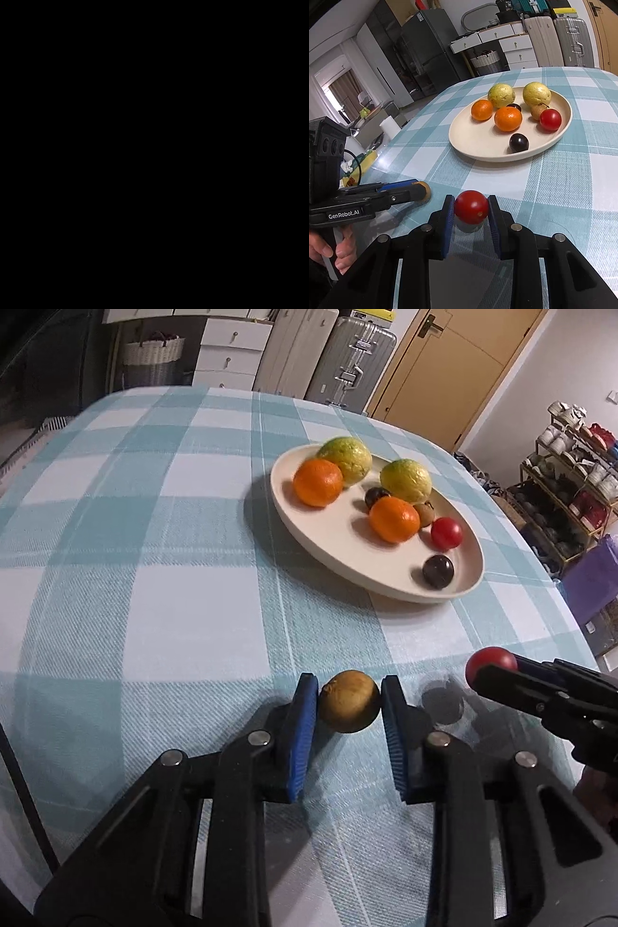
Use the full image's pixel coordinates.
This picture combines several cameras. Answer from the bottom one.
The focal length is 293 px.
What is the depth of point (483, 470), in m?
2.416
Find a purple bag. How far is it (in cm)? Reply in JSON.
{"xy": [600, 575], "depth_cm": 125.2}
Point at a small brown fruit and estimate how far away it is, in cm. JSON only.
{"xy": [349, 700], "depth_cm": 12.5}
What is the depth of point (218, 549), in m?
0.200
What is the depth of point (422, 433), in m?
2.412
